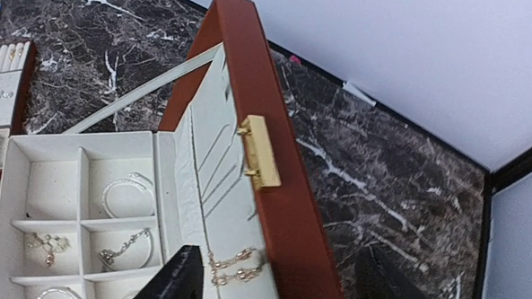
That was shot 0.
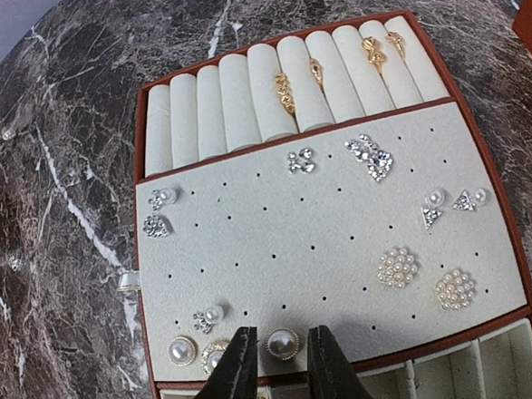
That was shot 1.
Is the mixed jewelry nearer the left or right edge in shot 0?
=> left
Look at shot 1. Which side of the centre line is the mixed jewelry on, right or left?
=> right
